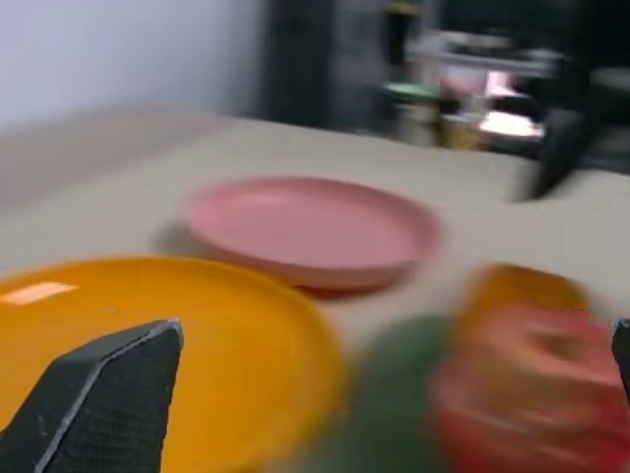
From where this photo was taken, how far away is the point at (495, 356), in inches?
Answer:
7.9 in
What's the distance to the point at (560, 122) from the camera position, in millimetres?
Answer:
272 mm
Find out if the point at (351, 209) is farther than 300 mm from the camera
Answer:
yes
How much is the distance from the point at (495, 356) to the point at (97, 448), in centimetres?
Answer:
15.6 cm
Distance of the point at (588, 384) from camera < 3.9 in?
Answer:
no
